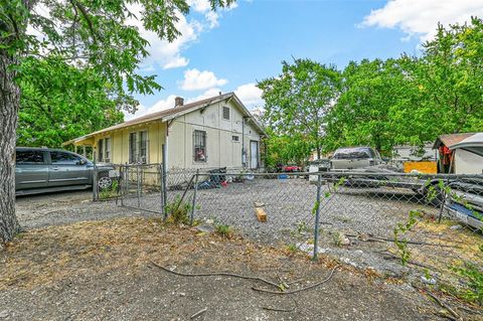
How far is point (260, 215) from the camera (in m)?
4.750
